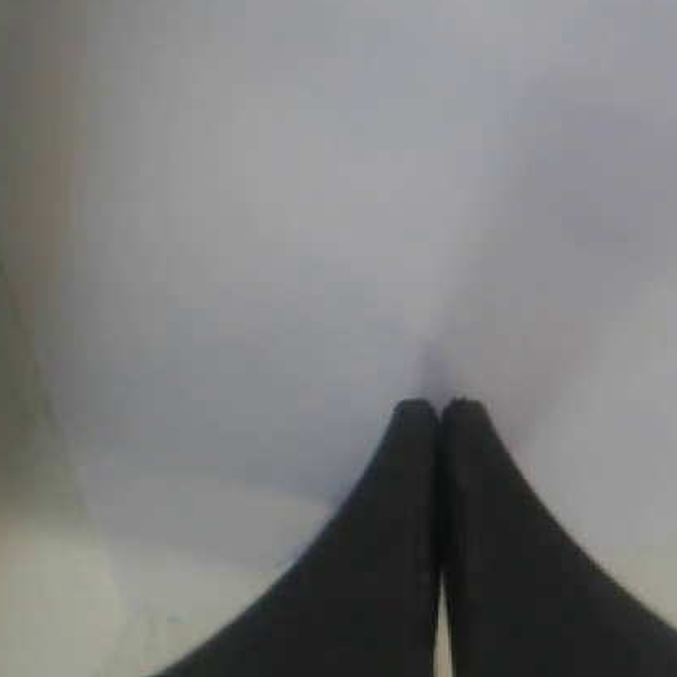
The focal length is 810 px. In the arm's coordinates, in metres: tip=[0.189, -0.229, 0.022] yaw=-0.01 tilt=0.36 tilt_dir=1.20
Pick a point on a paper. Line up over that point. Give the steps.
Paper: at (478, 134)
Where the gripper would land: (432, 453)
Gap right in the picture ~ 0.007 m
Gap up in the picture ~ 0.049 m
Picture right, in the arm's axes = (cos(yaw), sin(yaw)) = (cos(-0.01), sin(-0.01)) = (1.000, -0.010)
Picture up, in the arm's axes = (-sin(yaw), cos(yaw)) = (0.010, 1.000)
Move = gap right * picture right + gap up * picture up = 0.007 * (1.000, -0.010) + 0.049 * (0.010, 1.000) = (0.007, 0.049) m
Goal = tip + move = (0.189, -0.229) + (0.007, 0.049) = (0.196, -0.180) m
Length of the move = sqrt(0.007**2 + 0.049**2) = 0.049 m
Lined up before moving (within 0.02 m)? 0.049 >= 0.02, so no
